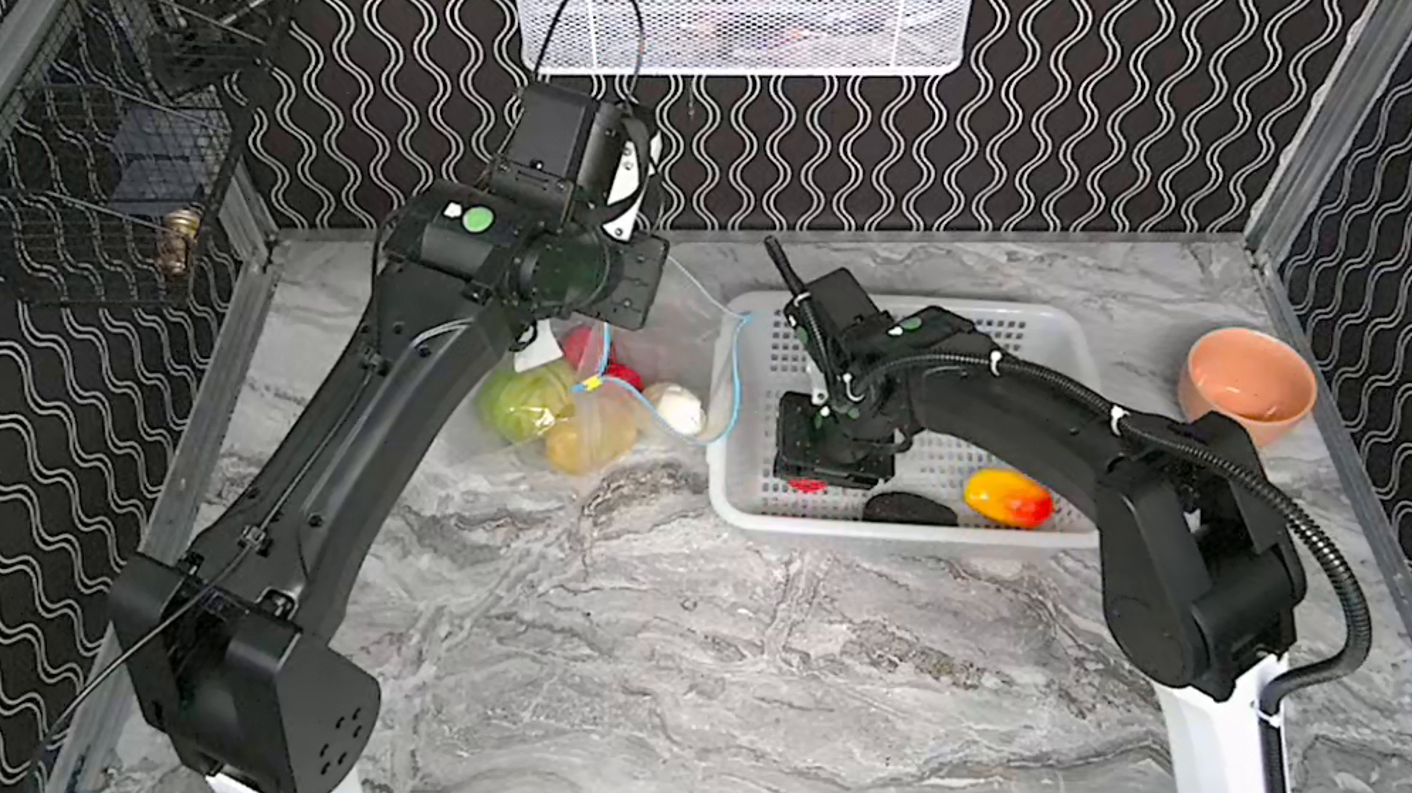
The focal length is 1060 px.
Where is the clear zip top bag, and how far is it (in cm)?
(627, 386), 81.6 cm
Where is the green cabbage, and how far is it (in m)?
(514, 406), 0.996 m
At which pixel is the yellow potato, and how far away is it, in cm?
(599, 416), 78.6 cm
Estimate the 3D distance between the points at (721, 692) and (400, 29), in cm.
71.3
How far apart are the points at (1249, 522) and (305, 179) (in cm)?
102.7
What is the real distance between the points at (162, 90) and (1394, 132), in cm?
117.2
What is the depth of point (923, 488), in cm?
100.9
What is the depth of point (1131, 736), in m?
0.87
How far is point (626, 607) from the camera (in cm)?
94.5
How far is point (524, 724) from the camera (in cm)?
88.2
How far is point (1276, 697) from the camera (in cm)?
57.7
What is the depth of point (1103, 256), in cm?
121.4
